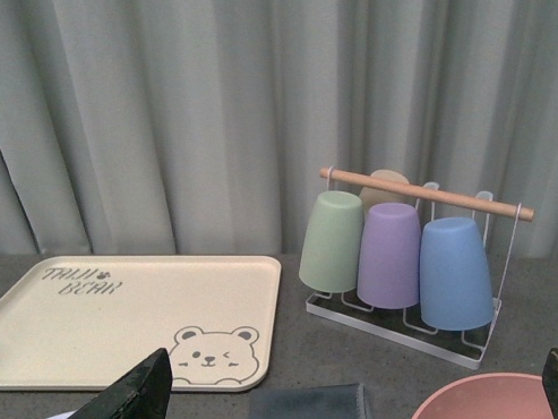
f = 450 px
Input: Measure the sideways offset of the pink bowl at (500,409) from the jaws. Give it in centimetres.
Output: right: 15.1 centimetres
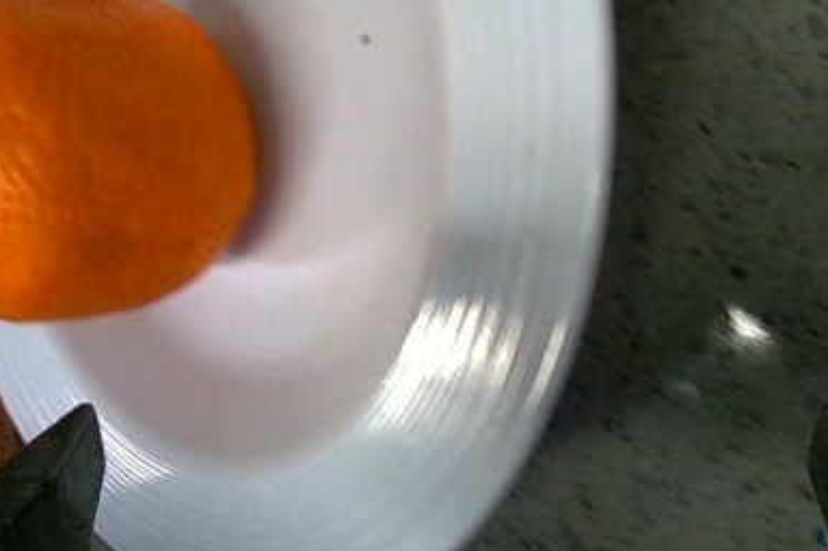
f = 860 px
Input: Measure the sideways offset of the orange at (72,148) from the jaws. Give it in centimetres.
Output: left: 6.1 centimetres
